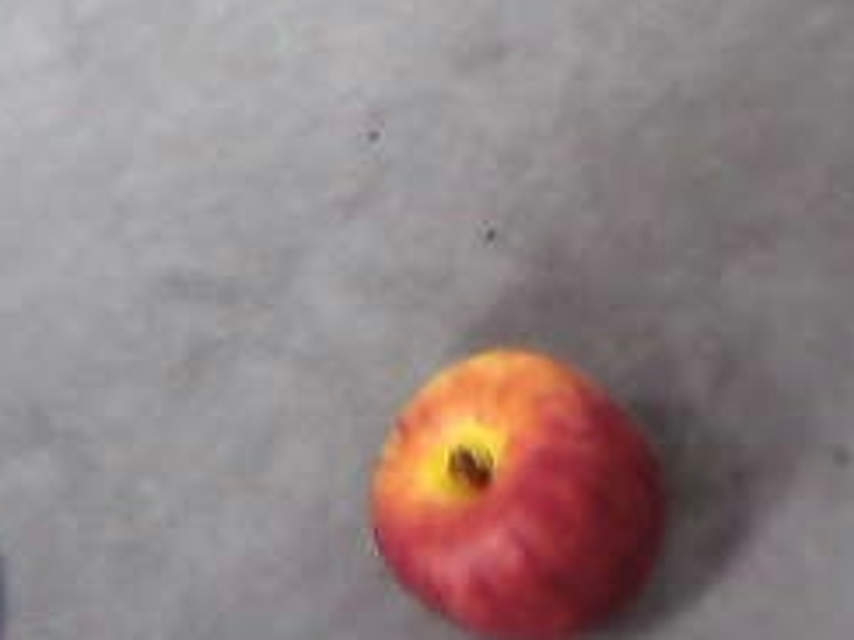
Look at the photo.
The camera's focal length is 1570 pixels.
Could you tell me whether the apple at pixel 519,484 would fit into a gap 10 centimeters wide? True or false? true
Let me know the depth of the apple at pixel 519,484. 37.8 centimeters
